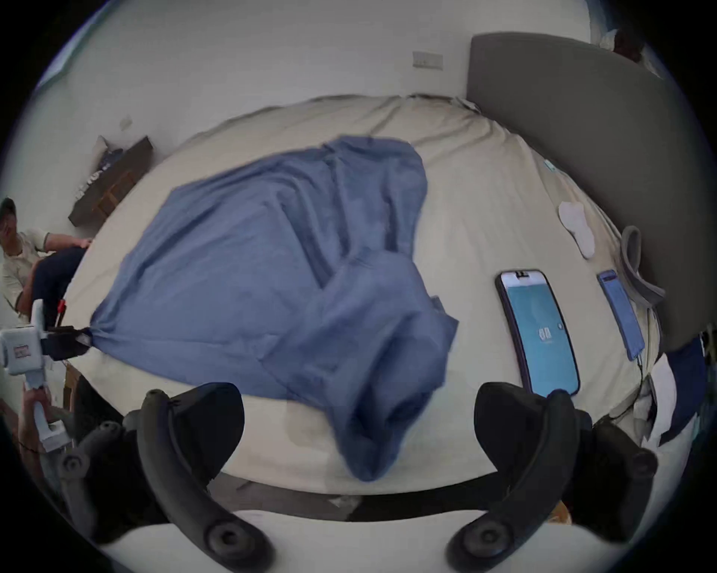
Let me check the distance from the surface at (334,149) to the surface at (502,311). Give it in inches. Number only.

14.6

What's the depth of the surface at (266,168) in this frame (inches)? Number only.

14.9

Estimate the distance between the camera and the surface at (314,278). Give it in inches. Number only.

8.9

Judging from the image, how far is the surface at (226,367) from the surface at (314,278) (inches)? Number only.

5.2

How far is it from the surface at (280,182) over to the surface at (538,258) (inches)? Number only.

17.4

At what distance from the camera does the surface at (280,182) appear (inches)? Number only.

13.6

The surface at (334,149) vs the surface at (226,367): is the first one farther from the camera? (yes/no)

Yes.

